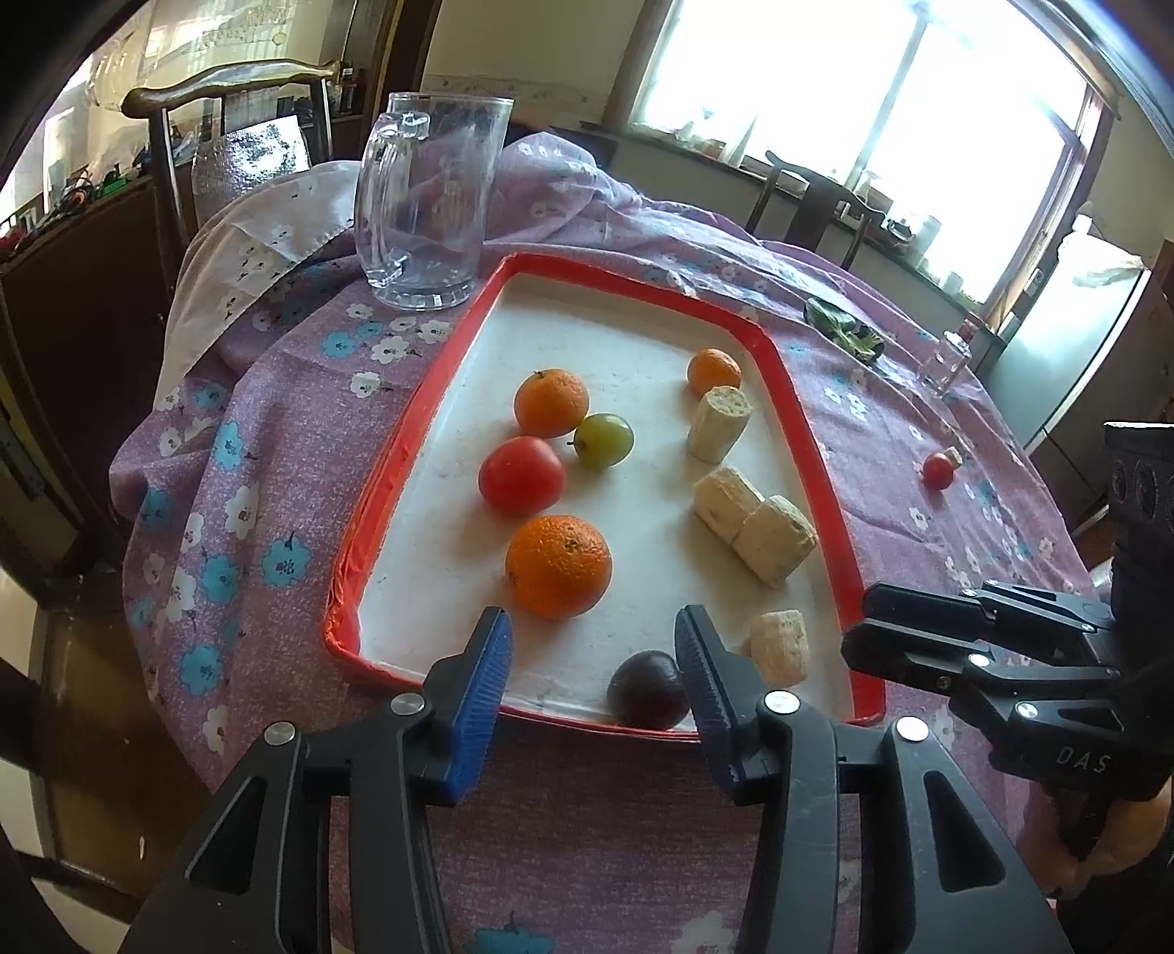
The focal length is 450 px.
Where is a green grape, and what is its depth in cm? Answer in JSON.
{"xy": [604, 439], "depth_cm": 20.5}
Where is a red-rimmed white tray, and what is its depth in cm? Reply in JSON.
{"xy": [412, 448], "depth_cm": 17.6}
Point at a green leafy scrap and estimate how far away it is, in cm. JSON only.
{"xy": [844, 326], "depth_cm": 45.7}
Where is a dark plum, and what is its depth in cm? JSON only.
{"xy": [648, 690], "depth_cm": 13.5}
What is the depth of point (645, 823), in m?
0.12
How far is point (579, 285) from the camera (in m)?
0.32
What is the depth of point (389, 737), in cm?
6.6
